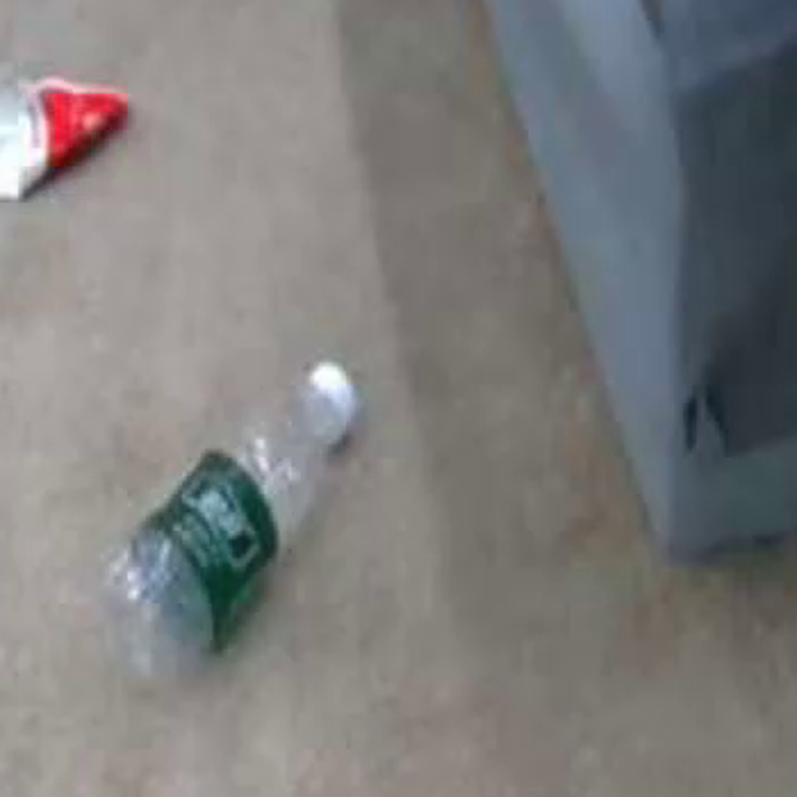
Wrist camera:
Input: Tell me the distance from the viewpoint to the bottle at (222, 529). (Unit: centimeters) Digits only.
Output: 57.6
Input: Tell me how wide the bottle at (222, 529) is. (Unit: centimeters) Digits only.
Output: 6.1
